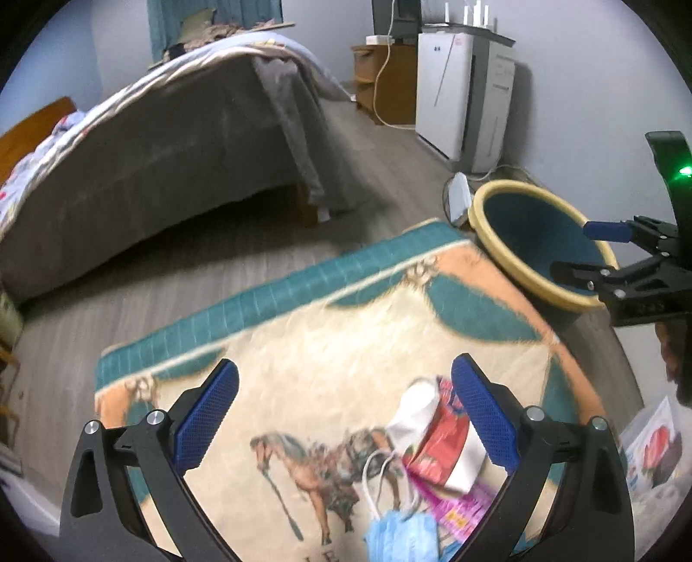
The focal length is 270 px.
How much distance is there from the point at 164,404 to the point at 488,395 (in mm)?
268

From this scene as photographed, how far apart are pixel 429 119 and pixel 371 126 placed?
44.6 centimetres

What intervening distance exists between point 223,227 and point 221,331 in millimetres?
604

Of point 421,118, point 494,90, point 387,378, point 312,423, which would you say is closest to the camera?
point 312,423

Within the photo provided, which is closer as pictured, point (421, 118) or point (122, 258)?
point (122, 258)

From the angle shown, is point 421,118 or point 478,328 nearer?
point 478,328

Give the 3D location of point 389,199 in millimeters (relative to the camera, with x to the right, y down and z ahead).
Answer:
(134, -265, 786)

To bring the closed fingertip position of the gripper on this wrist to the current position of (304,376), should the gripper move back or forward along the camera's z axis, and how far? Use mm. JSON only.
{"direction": "forward", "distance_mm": 90}

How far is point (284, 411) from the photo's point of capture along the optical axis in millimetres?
203

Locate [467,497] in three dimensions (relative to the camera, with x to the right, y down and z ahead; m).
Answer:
(0.087, 0.152, 0.131)

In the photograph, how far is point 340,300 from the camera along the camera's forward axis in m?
0.26

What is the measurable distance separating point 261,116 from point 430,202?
549 millimetres

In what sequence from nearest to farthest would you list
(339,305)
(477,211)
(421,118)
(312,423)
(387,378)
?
(312,423) < (387,378) < (339,305) < (477,211) < (421,118)

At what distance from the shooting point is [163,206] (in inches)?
21.29

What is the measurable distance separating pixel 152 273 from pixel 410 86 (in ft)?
4.82

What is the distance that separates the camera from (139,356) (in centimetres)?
22.0

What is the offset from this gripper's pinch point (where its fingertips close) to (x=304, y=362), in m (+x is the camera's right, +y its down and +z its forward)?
(-0.037, 0.033, 0.099)

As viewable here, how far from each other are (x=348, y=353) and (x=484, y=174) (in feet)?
3.31

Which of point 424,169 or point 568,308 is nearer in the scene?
point 568,308

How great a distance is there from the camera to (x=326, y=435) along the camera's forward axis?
189mm

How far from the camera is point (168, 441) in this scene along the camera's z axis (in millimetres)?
55

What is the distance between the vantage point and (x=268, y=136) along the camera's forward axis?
49.1cm

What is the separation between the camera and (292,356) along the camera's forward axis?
23.3 cm

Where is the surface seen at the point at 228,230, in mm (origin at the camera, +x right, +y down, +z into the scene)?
(-353, -167, 732)

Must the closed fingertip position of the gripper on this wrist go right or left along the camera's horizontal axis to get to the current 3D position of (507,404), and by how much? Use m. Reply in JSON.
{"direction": "right", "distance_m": 0.053}

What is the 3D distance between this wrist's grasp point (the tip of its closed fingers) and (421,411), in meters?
0.07

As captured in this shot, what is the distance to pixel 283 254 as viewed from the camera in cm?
65.2
